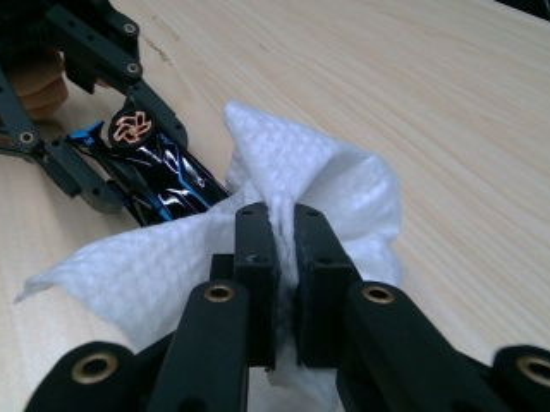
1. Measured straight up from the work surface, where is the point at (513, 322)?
0 cm
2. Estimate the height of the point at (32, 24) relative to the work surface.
9 cm
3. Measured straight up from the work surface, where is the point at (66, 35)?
8 cm
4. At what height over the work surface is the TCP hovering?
7 cm
